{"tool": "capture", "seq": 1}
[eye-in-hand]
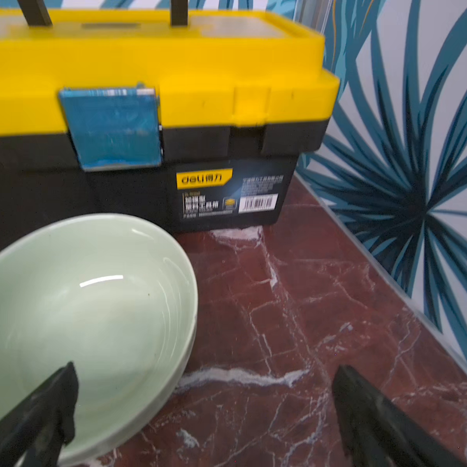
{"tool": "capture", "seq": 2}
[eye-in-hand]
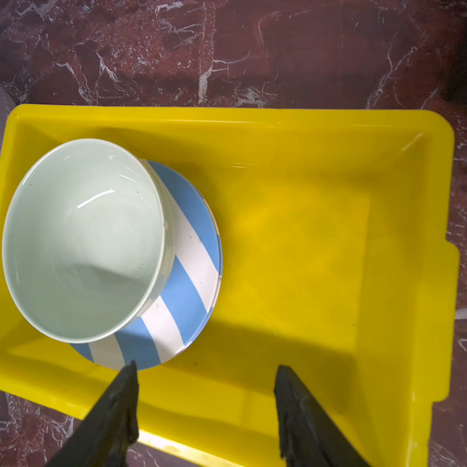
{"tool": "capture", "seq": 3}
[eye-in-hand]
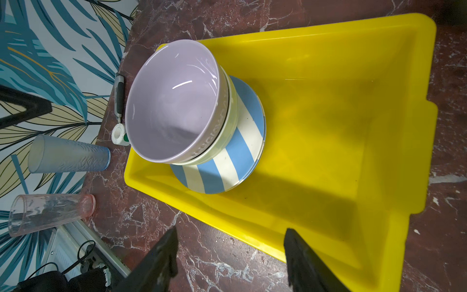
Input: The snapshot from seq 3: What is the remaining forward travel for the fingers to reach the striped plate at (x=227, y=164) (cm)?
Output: 16.6 centimeters or so.
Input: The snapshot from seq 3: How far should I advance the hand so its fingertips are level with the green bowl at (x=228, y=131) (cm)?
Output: 14.3 centimeters forward.
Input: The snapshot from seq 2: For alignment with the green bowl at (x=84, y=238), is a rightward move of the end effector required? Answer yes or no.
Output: no
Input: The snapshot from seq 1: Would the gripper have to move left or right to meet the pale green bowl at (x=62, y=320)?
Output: From what I can see, left.
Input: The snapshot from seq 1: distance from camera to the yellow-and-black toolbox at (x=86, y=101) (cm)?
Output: 18.0 centimeters, roughly.
